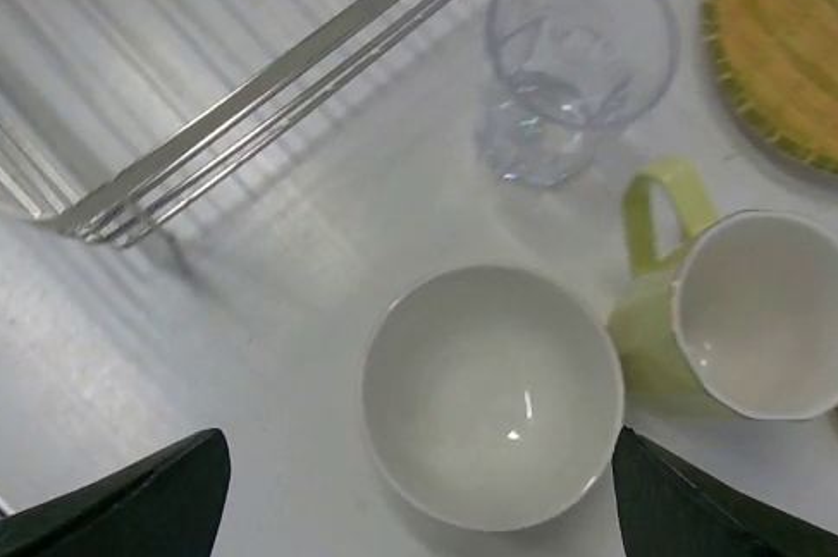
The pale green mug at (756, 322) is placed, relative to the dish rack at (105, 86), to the right in this shot.
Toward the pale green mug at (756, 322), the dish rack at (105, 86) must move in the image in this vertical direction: down.
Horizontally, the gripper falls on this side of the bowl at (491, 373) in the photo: left
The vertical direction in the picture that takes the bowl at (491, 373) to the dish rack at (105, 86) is up.
